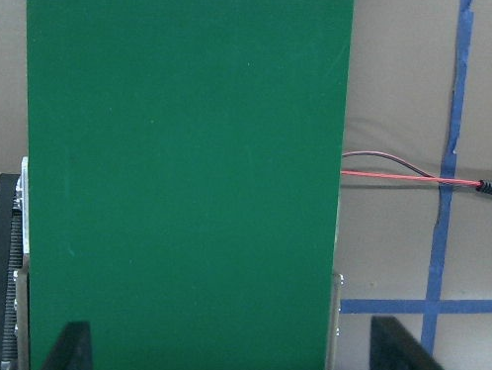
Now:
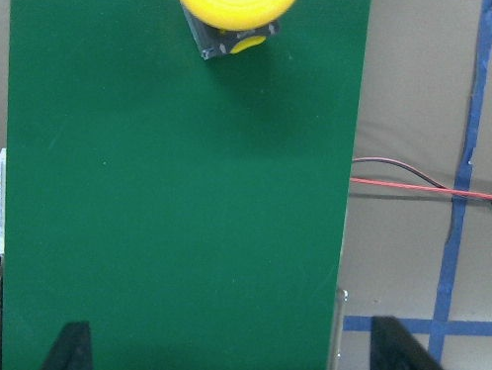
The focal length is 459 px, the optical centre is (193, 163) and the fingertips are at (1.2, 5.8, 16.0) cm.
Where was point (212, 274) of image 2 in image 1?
[217, 266]
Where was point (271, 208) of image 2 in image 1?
[269, 200]
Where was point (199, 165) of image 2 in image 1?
[203, 161]
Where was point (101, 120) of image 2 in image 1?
[115, 124]
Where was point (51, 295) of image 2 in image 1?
[74, 289]
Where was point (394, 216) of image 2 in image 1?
[385, 204]
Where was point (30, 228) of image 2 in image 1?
[52, 228]
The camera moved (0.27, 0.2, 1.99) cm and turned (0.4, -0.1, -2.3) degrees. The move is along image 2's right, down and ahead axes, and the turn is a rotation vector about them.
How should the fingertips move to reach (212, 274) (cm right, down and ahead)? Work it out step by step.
In image 1: (217, 266)
Lens distortion: small
Corrected for the turn = (217, 266) rotated by (-0.4, 0.1, 2.3) degrees = (214, 270)
Shift in y = 270 - 274 = -4 px, too small to triangulate
Depth by eye ≈ 20.5 cm
Right of the camera = (x - centre x) × depth / focal length = (212 - 193) × 20.5 / 459 = 0.8 cm
Down from the camera = (y - centre y) × depth / focal length = (274 - 163) × 20.5 / 459 = 5.0 cm
Offset = (right, down, depth) - fingertips = (0.8, 5.0, 20.5) - (1.2, 5.8, 16.0) = (-0.4, -0.8, 4.5) cm
Is that point where the fingertips would close? no
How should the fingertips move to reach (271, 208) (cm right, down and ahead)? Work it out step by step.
In image 1: (269, 200)
Lens distortion: small
Corrected for the turn = (269, 200) rotated by (-0.4, 0.1, 2.3) degrees = (268, 206)
Shift in x = 268 - 271 = -3 px, too small to triangulate
Depth by eye ≈ 20.1 cm
Right of the camera = (x - centre x) × depth / focal length = (271 - 193) × 20.1 / 459 = 3.4 cm
Down from the camera = (y - centre y) × depth / focal length = (208 - 163) × 20.1 / 459 = 2.0 cm
Offset = (right, down, depth) - fingertips = (3.4, 2.0, 20.1) - (1.2, 5.8, 16.0) = (2.2, -3.8, 4.1) cm
Is that point where the fingertips would close? no
